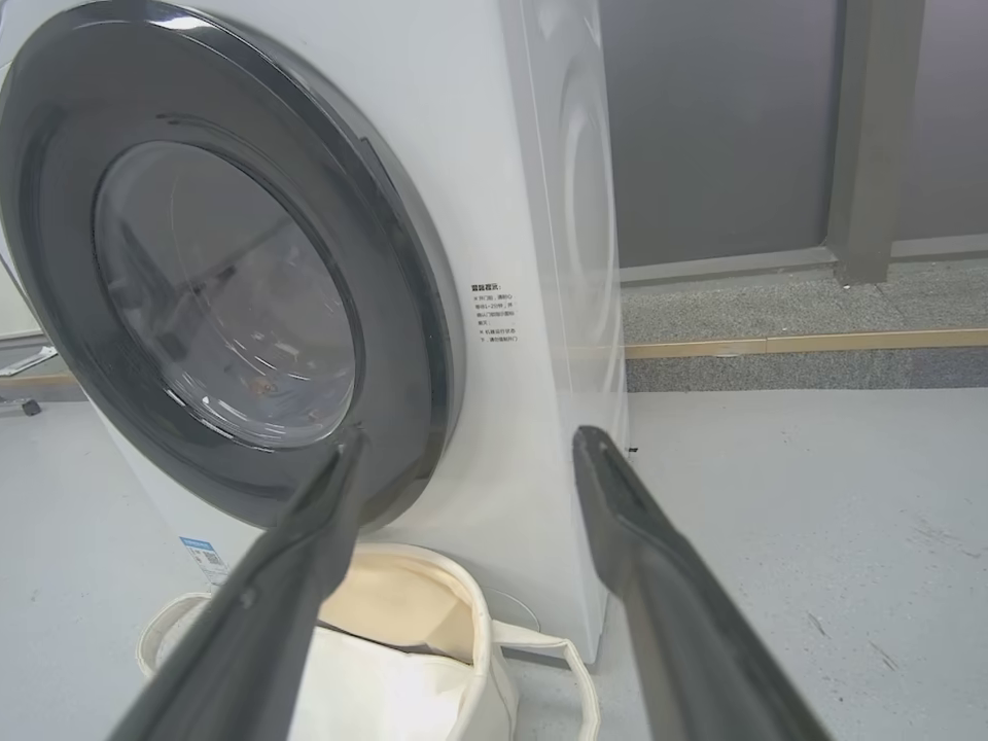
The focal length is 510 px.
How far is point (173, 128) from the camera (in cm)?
38.2
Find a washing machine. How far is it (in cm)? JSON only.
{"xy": [289, 181], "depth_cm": 35.7}
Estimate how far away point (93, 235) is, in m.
0.505
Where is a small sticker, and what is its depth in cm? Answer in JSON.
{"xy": [490, 294], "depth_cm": 38.0}
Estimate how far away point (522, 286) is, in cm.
36.9
